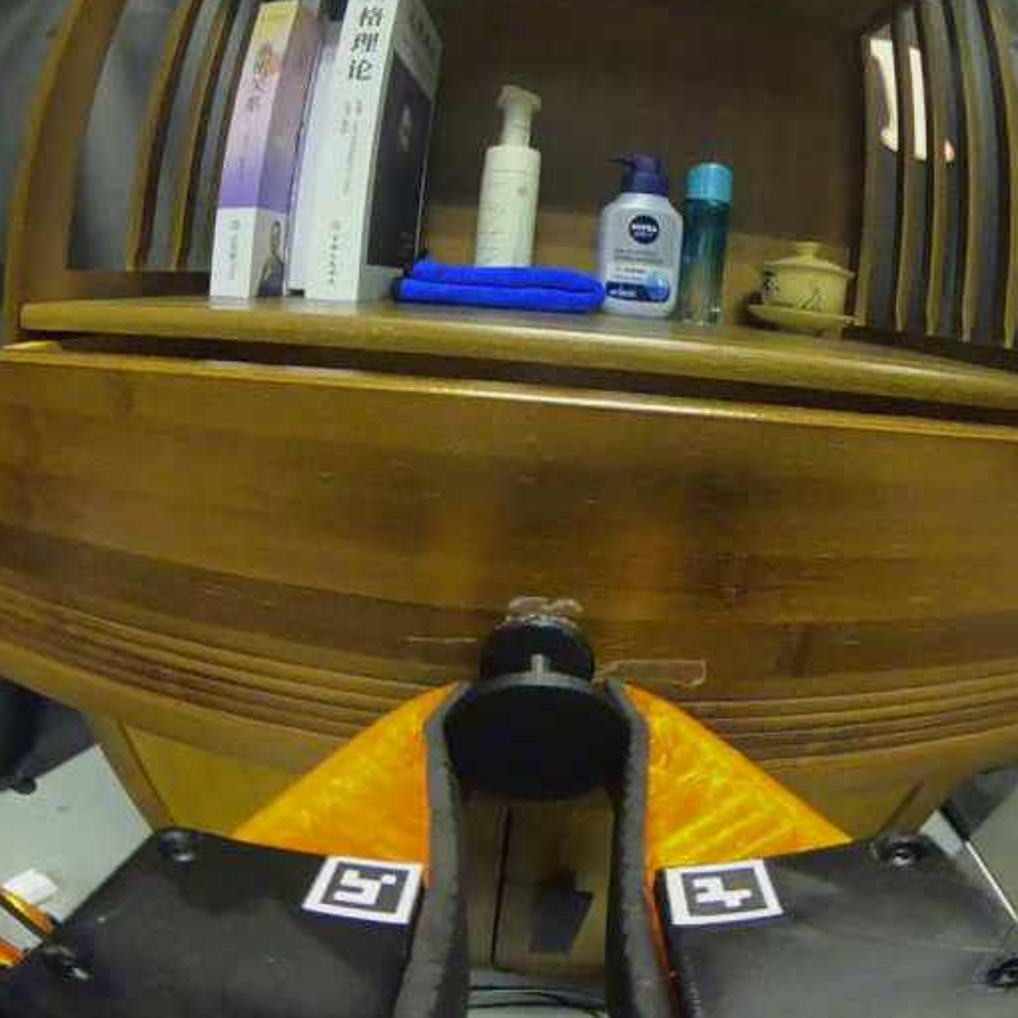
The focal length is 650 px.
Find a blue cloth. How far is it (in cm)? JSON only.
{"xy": [535, 290], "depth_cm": 41.4}
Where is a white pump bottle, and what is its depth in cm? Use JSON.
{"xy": [509, 180], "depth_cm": 44.7}
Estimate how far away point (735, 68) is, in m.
0.509
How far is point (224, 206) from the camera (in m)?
0.353
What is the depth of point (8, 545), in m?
0.152
